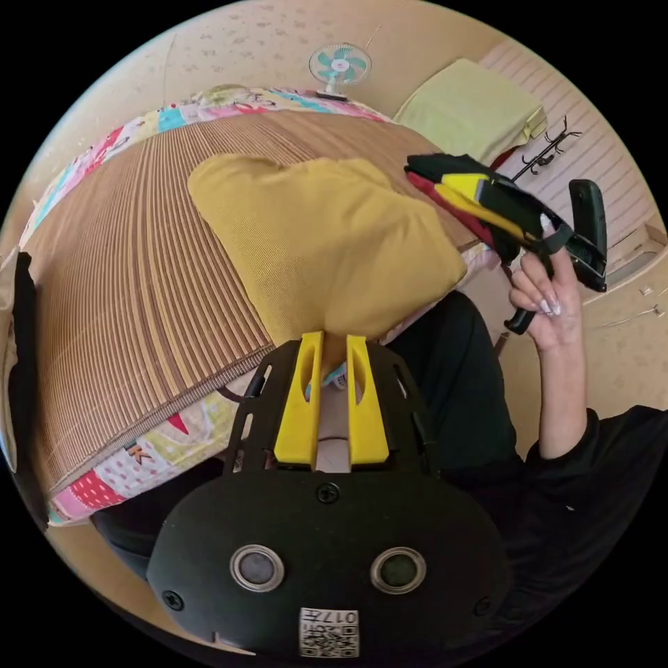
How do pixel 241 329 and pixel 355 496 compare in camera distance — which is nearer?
pixel 355 496

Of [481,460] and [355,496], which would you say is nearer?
[355,496]

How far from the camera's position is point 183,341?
0.150 meters

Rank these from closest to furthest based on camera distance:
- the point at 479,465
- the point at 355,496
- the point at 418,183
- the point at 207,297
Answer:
the point at 355,496
the point at 207,297
the point at 479,465
the point at 418,183

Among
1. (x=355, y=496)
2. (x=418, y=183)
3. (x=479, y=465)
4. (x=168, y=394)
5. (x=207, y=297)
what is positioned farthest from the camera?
(x=418, y=183)

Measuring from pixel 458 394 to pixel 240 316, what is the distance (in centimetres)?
34.5

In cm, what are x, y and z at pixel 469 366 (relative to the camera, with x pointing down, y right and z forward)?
(4.5, 23.4, 29.8)

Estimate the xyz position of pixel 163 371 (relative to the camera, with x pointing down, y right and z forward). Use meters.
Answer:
(0.028, -0.158, 0.137)

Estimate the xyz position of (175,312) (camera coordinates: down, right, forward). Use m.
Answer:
(-0.028, -0.160, 0.156)

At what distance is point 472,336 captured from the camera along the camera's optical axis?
0.310m

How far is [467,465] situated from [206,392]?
1.273 feet

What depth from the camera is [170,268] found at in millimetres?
168

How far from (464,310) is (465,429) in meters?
0.218

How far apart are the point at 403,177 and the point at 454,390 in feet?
1.807

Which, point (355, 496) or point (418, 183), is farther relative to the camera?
point (418, 183)

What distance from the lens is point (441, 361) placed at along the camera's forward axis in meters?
0.314

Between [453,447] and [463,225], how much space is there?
55.4cm

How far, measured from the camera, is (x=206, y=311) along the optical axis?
6.46 inches

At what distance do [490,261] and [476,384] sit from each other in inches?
16.31

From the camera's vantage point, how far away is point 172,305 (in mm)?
155

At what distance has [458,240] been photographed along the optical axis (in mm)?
370

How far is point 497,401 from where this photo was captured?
0.883 feet

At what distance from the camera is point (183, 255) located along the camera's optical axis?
177mm
